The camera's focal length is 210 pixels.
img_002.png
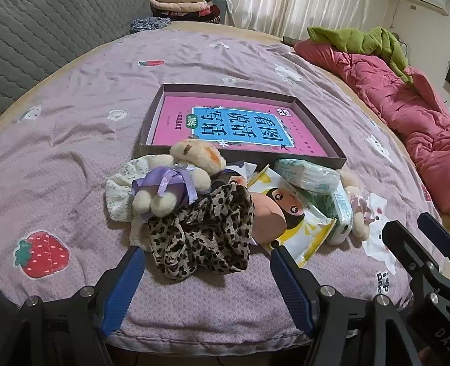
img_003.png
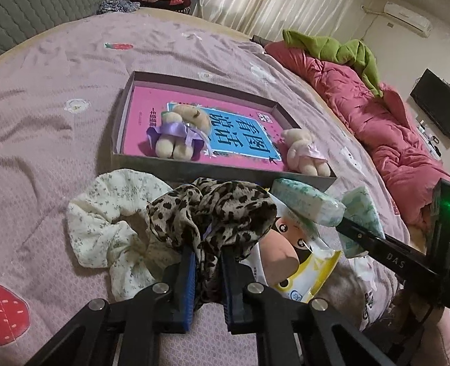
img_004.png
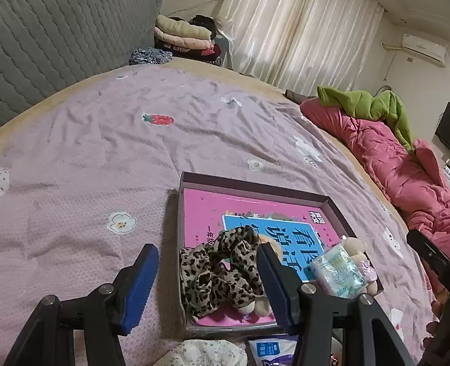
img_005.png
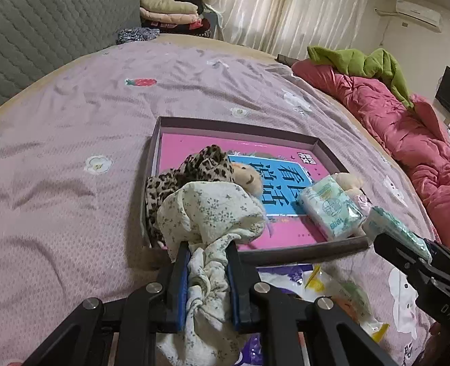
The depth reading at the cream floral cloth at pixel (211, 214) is 10.5 cm.
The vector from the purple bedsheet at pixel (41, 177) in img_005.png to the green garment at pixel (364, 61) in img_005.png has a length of 133.1 cm.
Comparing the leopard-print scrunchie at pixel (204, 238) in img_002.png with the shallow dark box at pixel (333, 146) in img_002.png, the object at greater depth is the shallow dark box.
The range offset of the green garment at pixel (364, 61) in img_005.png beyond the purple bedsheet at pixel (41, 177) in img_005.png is 61.9 cm.
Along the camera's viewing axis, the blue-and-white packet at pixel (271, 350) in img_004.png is 14.2 cm out.
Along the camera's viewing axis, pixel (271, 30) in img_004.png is 212.2 cm out.
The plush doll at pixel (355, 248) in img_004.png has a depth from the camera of 27.1 cm.
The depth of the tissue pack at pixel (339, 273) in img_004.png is 23.0 cm.
